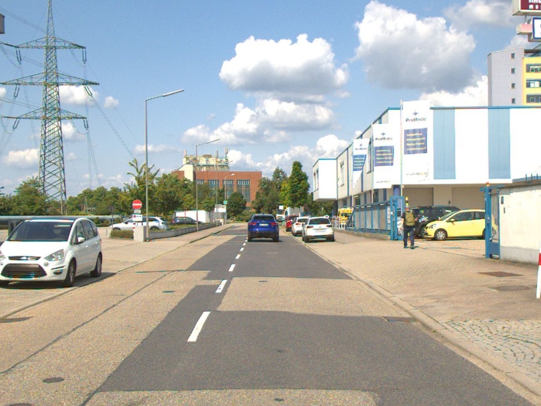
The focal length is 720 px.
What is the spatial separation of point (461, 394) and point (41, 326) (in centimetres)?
719

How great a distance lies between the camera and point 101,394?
6698 millimetres

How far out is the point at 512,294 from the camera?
13305mm

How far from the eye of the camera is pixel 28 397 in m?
6.49

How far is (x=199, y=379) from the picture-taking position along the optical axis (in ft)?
23.5

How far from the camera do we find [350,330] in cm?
1035

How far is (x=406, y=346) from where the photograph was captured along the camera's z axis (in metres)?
9.27

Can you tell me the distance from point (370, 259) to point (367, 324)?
14825 mm

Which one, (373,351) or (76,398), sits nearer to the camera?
(76,398)

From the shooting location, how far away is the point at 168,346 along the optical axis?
8.96 meters

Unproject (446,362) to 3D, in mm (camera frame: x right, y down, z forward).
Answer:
(2048, 1769, 8342)

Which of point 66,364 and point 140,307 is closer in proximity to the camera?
point 66,364

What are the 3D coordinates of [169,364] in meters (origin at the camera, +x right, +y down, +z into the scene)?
(-1.11, 1.69, 7.87)

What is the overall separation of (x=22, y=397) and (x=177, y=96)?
1552 inches

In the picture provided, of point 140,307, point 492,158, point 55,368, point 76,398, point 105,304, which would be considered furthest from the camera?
point 492,158

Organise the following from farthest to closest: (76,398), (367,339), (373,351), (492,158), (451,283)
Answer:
1. (492,158)
2. (451,283)
3. (367,339)
4. (373,351)
5. (76,398)

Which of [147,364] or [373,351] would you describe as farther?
[373,351]

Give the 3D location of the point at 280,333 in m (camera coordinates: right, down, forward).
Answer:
(0.13, 1.73, 9.94)

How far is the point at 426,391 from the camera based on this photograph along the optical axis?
6.88 meters

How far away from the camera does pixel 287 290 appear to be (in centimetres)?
1608

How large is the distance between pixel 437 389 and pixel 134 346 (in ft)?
13.0

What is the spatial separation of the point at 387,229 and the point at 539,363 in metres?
31.4

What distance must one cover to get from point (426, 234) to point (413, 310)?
24.7 metres
